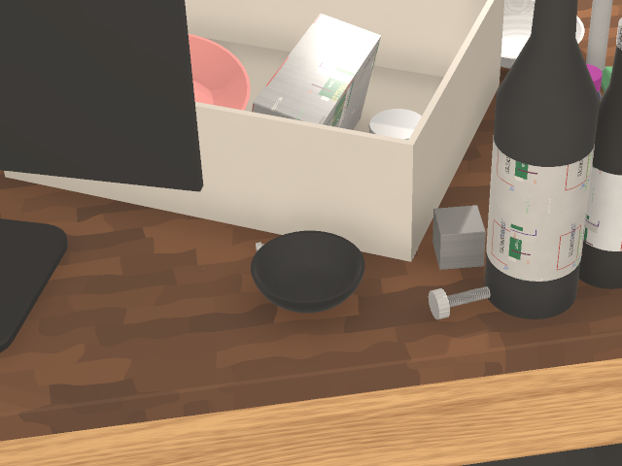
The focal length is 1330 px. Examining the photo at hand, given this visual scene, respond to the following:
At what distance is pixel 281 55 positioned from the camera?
4.619 ft

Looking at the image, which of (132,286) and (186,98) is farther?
(132,286)

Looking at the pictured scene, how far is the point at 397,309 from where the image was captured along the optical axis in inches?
42.74

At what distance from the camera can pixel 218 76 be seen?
4.234 ft

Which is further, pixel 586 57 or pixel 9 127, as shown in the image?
pixel 586 57

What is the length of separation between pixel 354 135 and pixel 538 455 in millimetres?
407

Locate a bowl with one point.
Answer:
(307, 271)

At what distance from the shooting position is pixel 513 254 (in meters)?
1.038

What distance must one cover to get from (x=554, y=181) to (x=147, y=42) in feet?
1.035

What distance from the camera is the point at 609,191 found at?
103.9 centimetres

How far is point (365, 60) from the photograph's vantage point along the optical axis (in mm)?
1213

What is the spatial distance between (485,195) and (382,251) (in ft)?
0.420

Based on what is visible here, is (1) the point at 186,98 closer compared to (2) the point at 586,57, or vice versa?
(1) the point at 186,98

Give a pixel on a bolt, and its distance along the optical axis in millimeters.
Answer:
(445, 301), 1060 millimeters

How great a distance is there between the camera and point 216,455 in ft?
6.346

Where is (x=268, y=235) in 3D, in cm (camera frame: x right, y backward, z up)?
(-3.7, -116.9, -0.2)

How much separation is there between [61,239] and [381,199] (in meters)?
0.283

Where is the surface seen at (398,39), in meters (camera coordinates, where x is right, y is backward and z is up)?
(0.090, -1.356, 0.198)

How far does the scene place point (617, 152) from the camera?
101.5cm
